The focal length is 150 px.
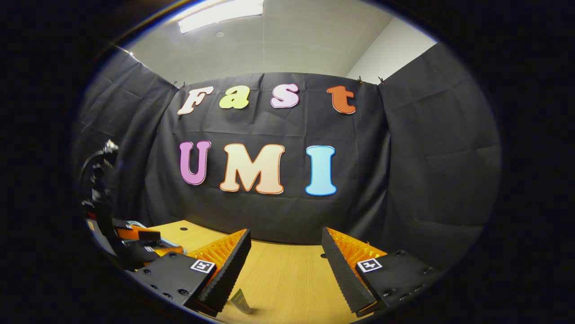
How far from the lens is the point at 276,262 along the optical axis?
0.524 metres

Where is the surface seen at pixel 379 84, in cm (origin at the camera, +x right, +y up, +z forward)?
(77.8, 78.2, 85.1)

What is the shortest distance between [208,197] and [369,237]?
1.053 m

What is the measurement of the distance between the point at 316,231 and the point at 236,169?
0.602 meters

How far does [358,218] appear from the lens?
0.734 m

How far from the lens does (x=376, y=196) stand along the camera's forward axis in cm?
73.9

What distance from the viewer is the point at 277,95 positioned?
0.909 metres

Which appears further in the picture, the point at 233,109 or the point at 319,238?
the point at 233,109

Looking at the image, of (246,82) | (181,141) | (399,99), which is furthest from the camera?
(246,82)

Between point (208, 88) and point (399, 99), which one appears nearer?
point (399, 99)

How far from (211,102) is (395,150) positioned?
1.372 meters

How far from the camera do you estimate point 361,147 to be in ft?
2.569

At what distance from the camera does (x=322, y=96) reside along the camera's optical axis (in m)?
0.880

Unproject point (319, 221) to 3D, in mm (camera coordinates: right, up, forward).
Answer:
(171, -350, 727)

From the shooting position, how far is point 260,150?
815mm

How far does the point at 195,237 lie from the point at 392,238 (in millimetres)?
1161

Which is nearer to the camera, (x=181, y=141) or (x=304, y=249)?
(x=304, y=249)

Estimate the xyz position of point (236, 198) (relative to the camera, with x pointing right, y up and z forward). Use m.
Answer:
(-0.296, -0.213, 0.765)

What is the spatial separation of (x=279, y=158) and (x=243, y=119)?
0.403 metres

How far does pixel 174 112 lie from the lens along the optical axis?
897 millimetres

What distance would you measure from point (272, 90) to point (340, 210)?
102.3 centimetres

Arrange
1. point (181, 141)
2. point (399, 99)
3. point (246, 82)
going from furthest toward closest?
1. point (246, 82)
2. point (181, 141)
3. point (399, 99)

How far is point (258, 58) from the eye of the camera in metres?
1.848
